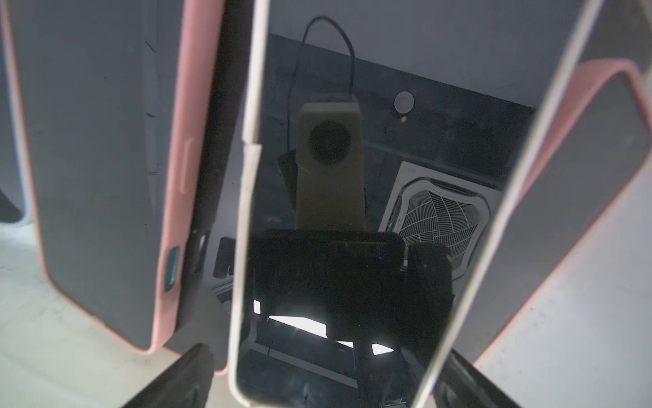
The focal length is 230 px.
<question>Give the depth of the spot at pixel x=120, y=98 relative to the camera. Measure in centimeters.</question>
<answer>That's 7.7 cm.</answer>
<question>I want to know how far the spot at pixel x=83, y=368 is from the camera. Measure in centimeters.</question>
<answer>The depth is 15.9 cm.</answer>
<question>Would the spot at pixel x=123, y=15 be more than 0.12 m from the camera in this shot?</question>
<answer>No</answer>
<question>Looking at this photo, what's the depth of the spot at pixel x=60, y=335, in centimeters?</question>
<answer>That's 14.7 cm.</answer>
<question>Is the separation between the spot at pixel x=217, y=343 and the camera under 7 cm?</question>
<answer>No</answer>
